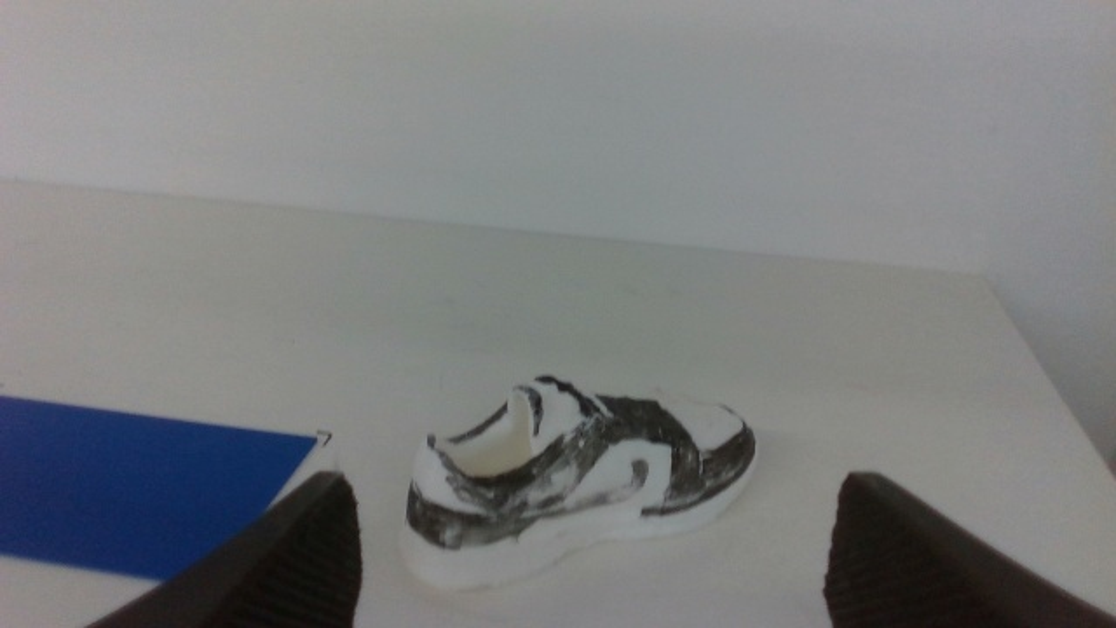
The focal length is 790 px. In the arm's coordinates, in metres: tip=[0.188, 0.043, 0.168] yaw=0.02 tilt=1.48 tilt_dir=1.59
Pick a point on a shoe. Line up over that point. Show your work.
Shoe: at (583, 468)
Where the gripper would land: below the picture
Error right in the picture ≈ 0.005 m
Error up in the picture ≈ 0.180 m
Picture right, in the arm's axes = (cos(yaw), sin(yaw)) = (cos(0.02), sin(0.02)) = (1.000, 0.020)
Picture up, in the arm's axes = (-sin(yaw), cos(yaw)) = (-0.020, 1.000)
Move = error right × picture right + error up × picture up = 0.005 × (1.000, 0.020) + 0.180 × (-0.020, 1.000) = (0.001, 0.180) m
Goal = tip + move = (0.188, 0.043) + (0.001, 0.180) = (0.189, 0.223) m
Length of the move = √(0.001² + 0.180²) = 0.180 m
Lined up before the move (within 0.02 m)? 0.180 ≥ 0.02, so no
